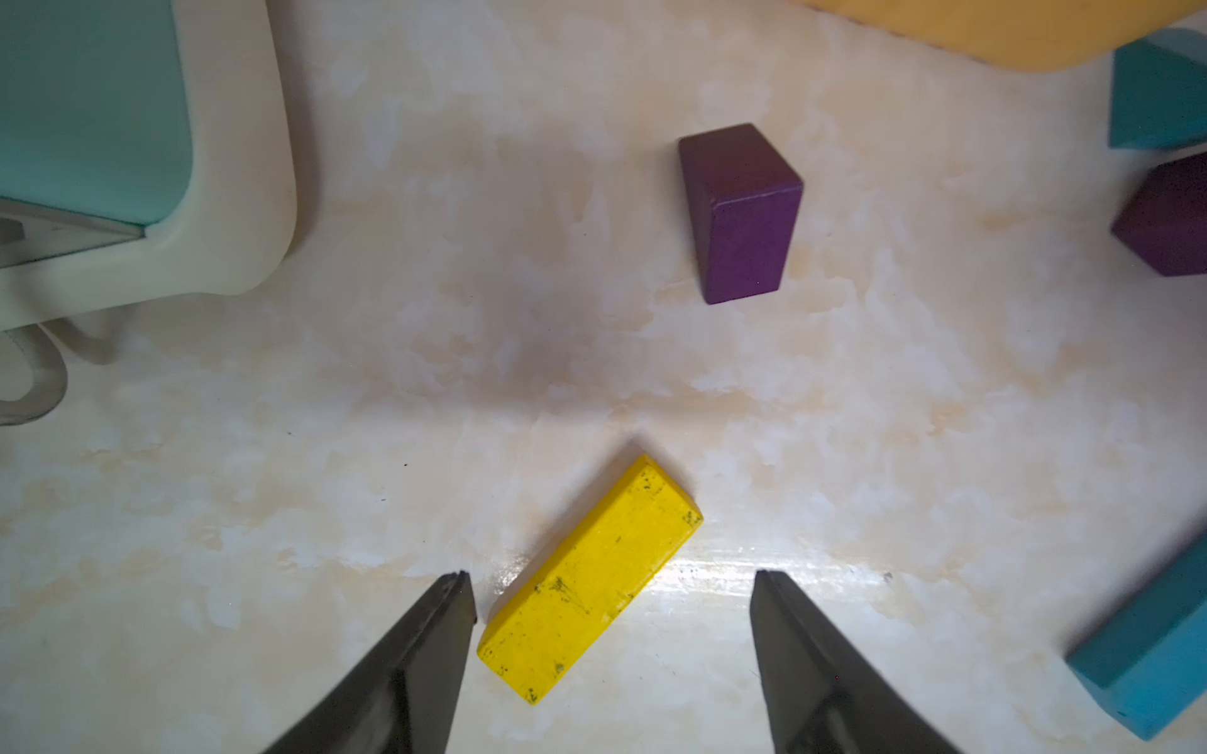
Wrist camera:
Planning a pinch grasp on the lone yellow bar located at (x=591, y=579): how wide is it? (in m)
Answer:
0.031 metres
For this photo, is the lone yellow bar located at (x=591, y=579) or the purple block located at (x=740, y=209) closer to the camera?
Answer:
the purple block
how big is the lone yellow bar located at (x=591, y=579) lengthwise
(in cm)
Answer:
9.1 centimetres
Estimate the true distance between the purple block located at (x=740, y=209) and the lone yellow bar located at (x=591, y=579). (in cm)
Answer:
12.7 centimetres
